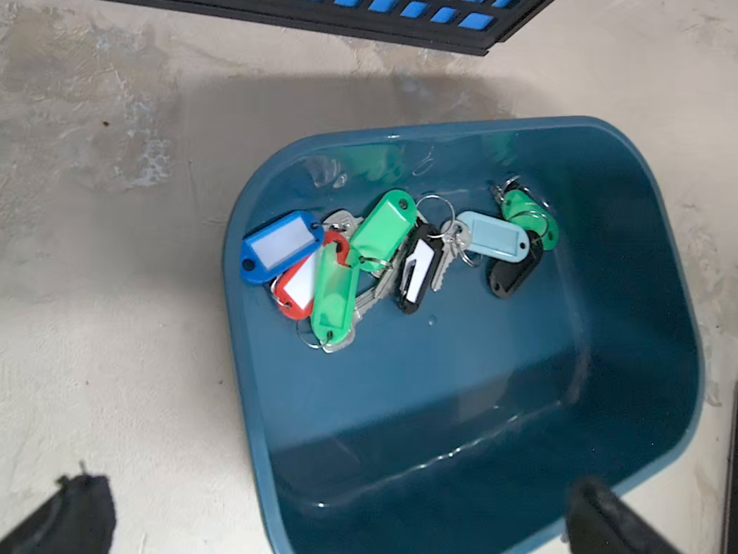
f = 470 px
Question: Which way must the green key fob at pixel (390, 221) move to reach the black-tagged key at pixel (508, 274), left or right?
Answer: Right

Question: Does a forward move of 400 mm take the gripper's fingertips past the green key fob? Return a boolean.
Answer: True

